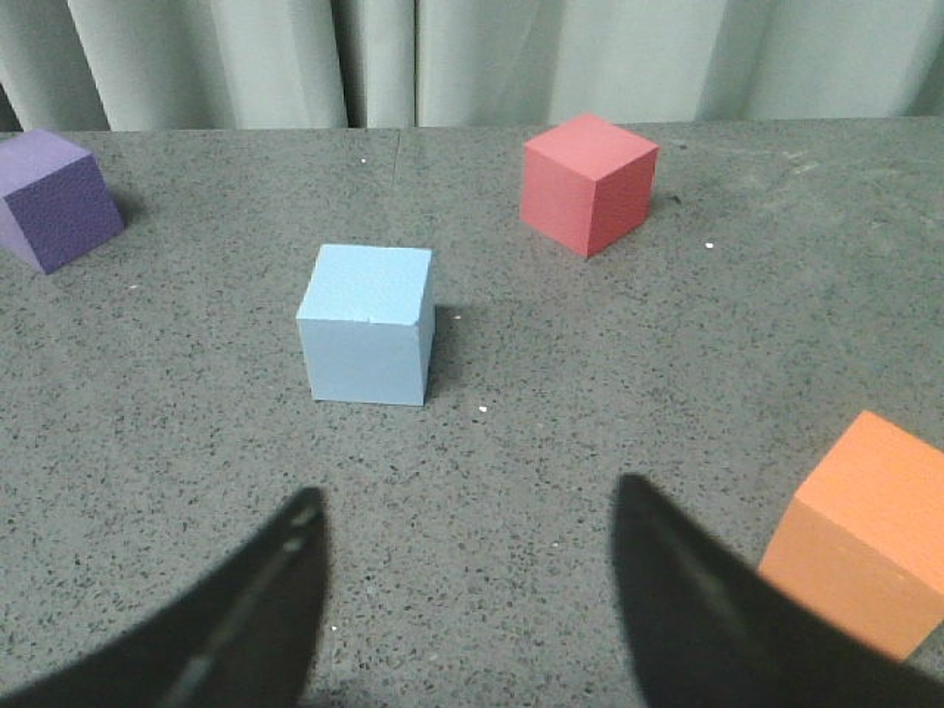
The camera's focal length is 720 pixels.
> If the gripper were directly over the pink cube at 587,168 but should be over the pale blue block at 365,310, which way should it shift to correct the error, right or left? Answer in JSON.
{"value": "left"}
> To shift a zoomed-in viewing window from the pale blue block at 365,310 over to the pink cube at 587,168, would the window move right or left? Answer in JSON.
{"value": "right"}
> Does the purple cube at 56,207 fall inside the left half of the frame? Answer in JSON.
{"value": "yes"}
